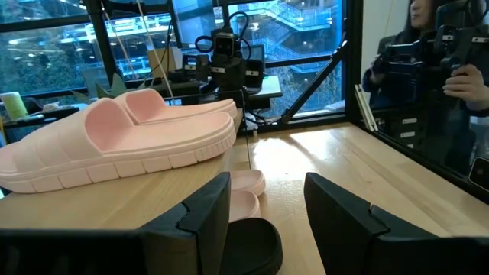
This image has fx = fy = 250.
| the pink slide at 90,148 offset from the gripper tips along pointing direction | 10.3 cm |
| the pink slide at 90,148 side-to-side offset relative to the gripper | left by 14.8 cm |
